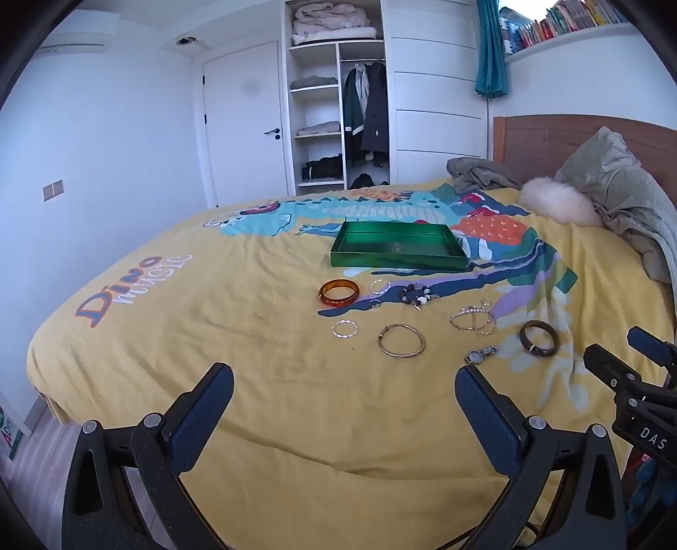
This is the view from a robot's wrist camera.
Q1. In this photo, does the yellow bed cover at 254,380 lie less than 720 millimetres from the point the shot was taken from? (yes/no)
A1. yes

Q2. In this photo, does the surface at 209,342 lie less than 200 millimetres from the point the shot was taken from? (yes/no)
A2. no

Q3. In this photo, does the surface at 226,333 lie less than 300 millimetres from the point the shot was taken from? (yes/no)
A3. no

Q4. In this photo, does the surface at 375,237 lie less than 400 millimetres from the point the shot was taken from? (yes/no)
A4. no

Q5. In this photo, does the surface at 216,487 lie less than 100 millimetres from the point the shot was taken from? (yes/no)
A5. no

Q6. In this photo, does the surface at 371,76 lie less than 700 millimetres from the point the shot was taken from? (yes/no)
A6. no

